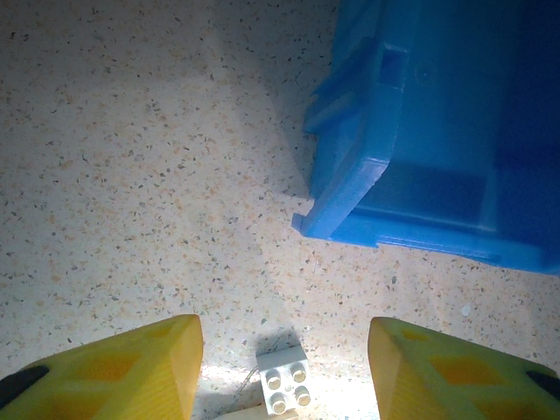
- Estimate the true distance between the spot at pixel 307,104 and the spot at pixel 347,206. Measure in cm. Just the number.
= 10.6
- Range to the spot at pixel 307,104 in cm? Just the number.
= 21.9
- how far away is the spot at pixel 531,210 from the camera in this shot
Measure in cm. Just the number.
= 20.2
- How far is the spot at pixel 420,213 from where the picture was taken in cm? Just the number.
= 23.3
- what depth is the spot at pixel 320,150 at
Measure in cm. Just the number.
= 20.8
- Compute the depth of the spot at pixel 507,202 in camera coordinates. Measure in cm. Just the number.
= 22.1
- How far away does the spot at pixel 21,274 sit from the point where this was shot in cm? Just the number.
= 20.1
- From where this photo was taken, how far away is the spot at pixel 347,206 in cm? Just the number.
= 13.7
